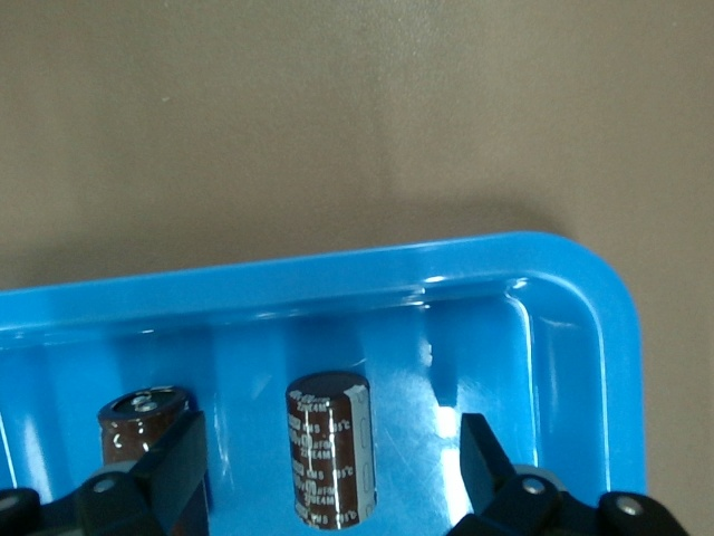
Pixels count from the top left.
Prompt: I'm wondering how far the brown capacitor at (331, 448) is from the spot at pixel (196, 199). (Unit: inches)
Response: 4.0

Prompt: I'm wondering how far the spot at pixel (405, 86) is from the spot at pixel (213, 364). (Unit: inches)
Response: 5.0

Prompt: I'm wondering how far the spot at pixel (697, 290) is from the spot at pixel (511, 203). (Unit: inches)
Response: 3.0

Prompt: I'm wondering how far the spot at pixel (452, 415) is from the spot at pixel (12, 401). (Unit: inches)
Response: 7.0

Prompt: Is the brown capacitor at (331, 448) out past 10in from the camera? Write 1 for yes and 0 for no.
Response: 0

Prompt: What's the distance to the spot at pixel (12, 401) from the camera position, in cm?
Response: 17.4

